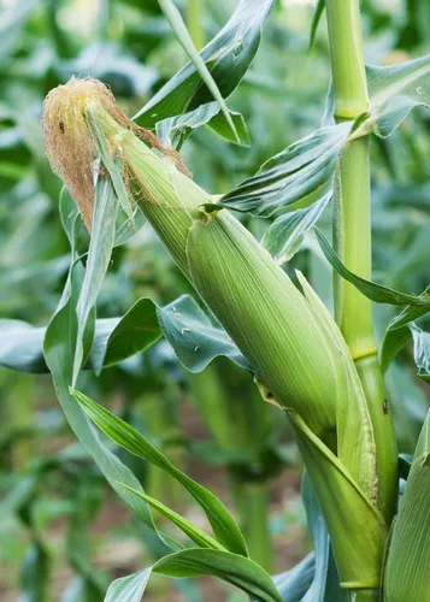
In real life, the long green leaf at pixel 162,461 is about 0.135 meters long.
A ruler laid along the corn leaf at pixel 96,261 would read about 0.114 meters.
